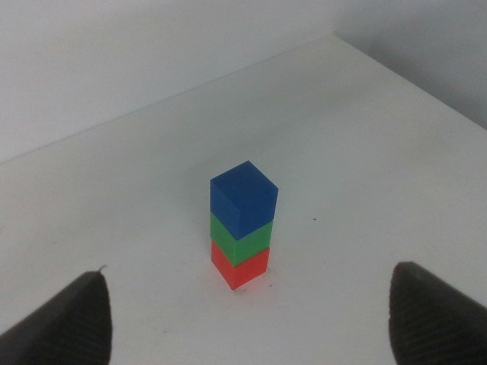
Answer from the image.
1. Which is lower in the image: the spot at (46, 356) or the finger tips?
the spot at (46, 356)
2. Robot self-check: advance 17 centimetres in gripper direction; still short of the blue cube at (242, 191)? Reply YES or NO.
YES
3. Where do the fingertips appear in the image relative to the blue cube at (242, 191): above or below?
below
